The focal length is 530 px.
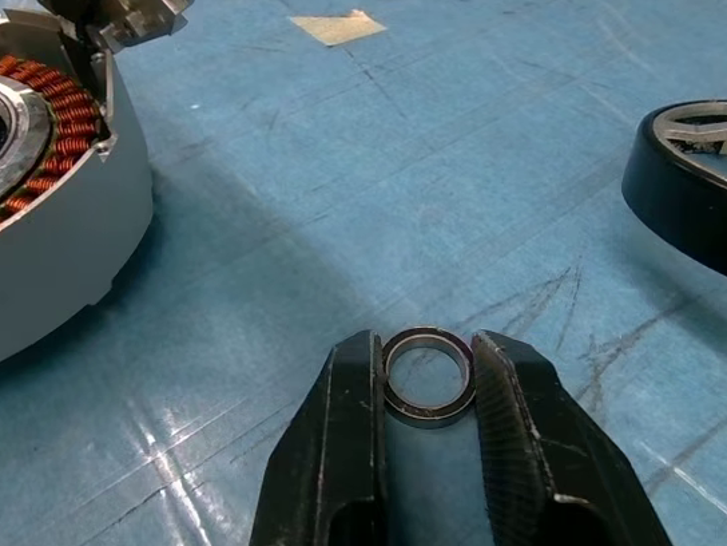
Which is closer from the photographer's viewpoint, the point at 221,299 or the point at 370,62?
the point at 221,299

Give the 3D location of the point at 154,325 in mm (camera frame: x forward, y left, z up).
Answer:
(112, 45, -11)

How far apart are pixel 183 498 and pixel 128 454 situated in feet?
0.046

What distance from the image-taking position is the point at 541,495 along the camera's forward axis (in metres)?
0.059

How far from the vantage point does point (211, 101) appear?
166mm

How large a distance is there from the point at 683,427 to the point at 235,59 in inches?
6.62

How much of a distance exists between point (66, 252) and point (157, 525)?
0.051 m

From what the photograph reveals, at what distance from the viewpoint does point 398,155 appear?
149 mm

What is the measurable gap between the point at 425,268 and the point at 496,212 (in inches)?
1.06

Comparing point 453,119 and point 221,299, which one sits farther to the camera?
point 453,119

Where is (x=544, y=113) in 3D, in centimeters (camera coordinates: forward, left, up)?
(16.2, -5.5, 4.9)

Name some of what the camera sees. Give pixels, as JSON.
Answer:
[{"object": "small ring", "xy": [426, 374]}]

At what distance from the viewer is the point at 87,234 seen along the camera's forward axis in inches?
3.87

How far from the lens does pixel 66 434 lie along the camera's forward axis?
0.320 feet

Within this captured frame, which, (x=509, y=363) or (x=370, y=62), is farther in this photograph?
(x=370, y=62)

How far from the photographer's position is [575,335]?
0.111 meters

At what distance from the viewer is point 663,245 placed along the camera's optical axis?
127 millimetres

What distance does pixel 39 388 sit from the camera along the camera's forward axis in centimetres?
10.3
